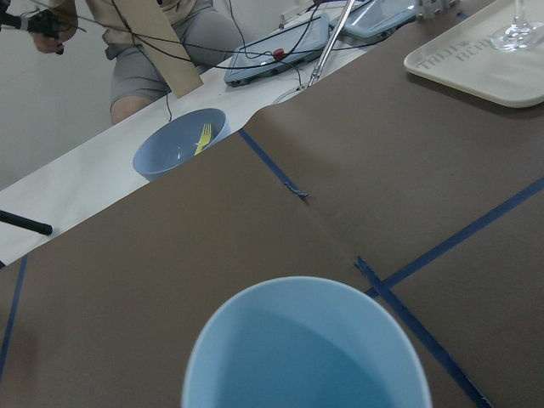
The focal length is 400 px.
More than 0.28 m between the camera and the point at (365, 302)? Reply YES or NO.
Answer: NO.
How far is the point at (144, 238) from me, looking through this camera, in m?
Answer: 0.462 m.
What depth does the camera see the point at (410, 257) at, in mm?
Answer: 346 mm.
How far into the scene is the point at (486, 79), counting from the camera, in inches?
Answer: 20.2 in.
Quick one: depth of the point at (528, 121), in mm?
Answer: 444 mm.
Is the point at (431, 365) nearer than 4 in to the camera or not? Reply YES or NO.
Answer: NO.
